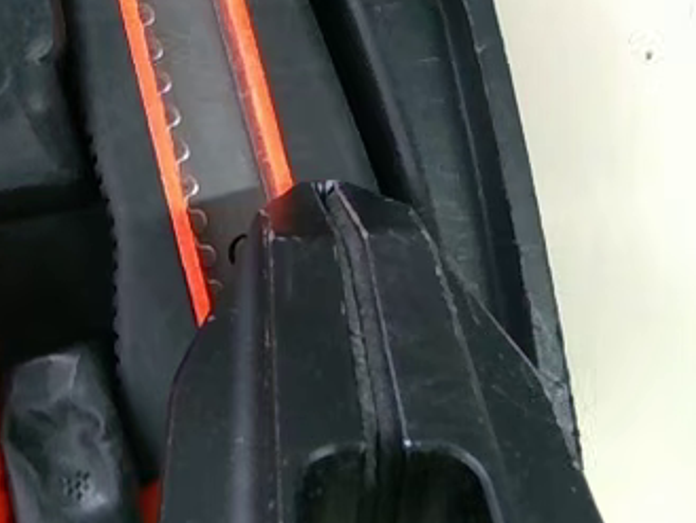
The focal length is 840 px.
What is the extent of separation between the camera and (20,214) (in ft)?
0.337

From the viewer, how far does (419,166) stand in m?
0.104

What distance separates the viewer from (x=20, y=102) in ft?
0.312

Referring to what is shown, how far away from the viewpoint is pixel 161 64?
0.102m

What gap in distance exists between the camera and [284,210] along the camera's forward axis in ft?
0.298

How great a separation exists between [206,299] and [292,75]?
30 mm

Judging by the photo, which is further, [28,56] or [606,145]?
[606,145]

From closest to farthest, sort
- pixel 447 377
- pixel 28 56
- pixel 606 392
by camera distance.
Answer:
pixel 447 377, pixel 28 56, pixel 606 392

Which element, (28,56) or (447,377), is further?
(28,56)

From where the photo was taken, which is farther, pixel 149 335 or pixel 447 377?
pixel 149 335

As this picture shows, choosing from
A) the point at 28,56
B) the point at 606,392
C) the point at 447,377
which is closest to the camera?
the point at 447,377

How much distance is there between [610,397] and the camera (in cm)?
13.1

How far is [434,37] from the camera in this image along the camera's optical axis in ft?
0.345

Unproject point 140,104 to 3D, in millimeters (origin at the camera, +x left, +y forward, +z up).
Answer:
(26, 100, 19)

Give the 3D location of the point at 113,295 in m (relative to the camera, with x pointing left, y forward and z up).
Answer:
(0.030, 0.106, -0.004)

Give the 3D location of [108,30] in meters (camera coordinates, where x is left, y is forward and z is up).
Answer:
(0.030, 0.100, 0.029)

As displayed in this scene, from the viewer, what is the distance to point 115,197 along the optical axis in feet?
0.327

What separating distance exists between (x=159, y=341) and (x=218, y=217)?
0.054 feet

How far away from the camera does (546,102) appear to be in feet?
0.434

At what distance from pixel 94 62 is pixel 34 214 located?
2.1 centimetres

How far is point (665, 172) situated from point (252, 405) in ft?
0.311

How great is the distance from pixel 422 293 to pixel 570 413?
34 millimetres
